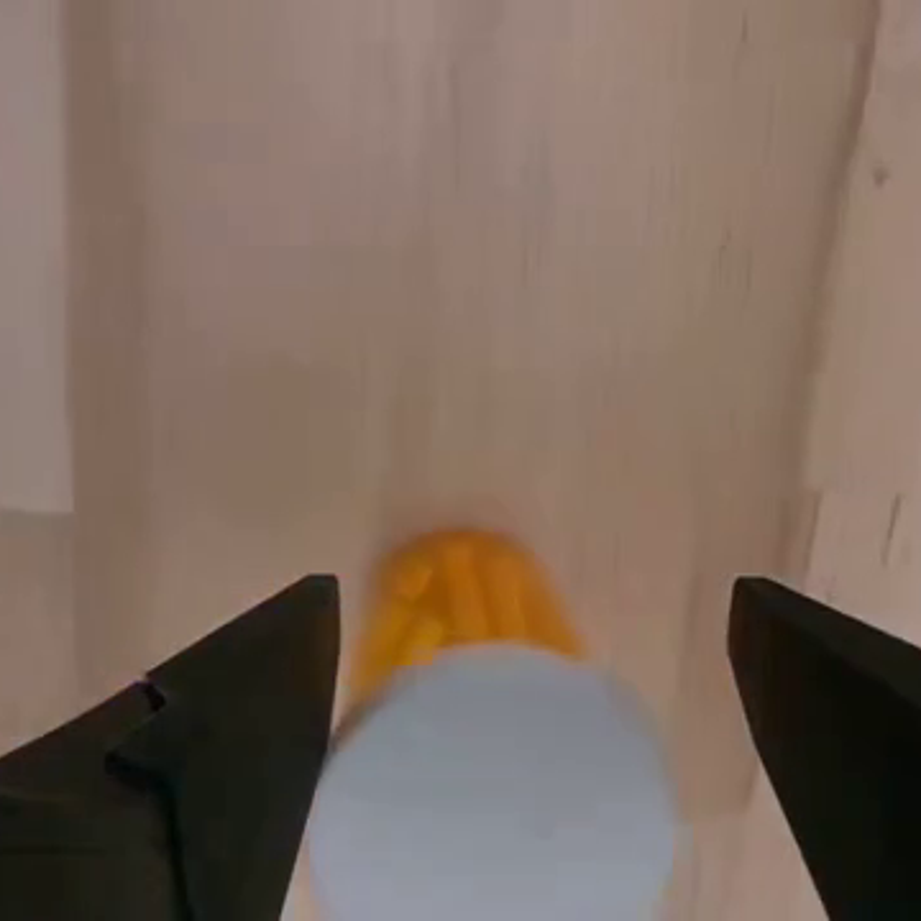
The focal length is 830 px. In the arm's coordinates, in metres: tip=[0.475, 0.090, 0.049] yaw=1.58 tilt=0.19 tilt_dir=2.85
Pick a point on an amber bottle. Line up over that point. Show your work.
Amber bottle: pixel (472, 594)
Where the gripper would land: (547, 605)
Error right in the image ≈ -0.008 m
Error up in the image ≈ -0.007 m
Image right, in the arm's axes = (cos(yaw), sin(yaw)) = (cos(1.58), sin(1.58)) = (-0.009, 1.000)
Image up, in the arm's axes = (-sin(yaw), cos(yaw)) = (-1.000, -0.009)
Move = error right × image right + error up × image up = -0.008 × (-0.009, 1.000) + (-0.007) × (-1.000, -0.009) = (0.007, -0.008) m
Target = tip + move = (0.475, 0.090) + (0.007, -0.008) = (0.482, 0.082) m
Length of the move = √(0.007² + (-0.008)²) = 0.011 m
Lined up already (within 0.02 m)? 0.011 < 0.02, so yes
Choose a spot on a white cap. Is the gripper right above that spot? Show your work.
White cap: pixel (500, 766)
Where the gripper would land: (547, 605)
Error right in the image ≈ -0.008 m
Error up in the image ≈ -0.010 m
Image right, in the arm's axes = (cos(yaw), sin(yaw)) = (cos(1.58), sin(1.58)) = (-0.009, 1.000)
Image up, in the arm's axes = (-sin(yaw), cos(yaw)) = (-1.000, -0.009)
Move = error right × image right + error up × image up = -0.008 × (-0.009, 1.000) + (-0.010) × (-1.000, -0.009) = (0.010, -0.008) m
Target = tip + move = (0.475, 0.090) + (0.010, -0.008) = (0.485, 0.082) m
Length of the move = √(0.010² + (-0.008)²) = 0.013 m
Lined up (within 0.02 m)? 0.013 < 0.02, so yes
